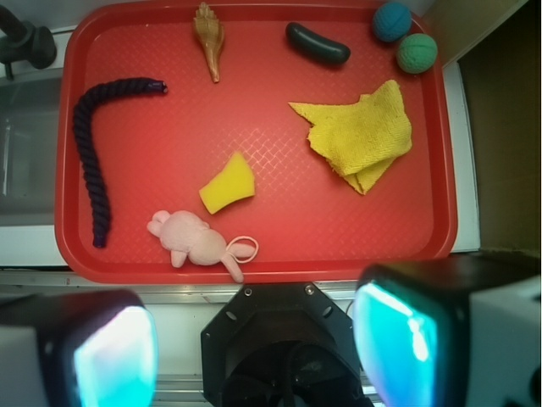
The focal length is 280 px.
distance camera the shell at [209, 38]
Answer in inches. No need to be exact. ~11 inches
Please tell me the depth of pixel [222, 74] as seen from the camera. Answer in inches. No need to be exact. ~12 inches
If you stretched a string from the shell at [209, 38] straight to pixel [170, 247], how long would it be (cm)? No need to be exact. ~22 centimetres
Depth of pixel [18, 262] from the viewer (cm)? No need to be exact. ~28 centimetres
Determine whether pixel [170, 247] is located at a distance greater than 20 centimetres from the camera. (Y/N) Y
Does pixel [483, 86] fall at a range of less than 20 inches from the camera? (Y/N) Y
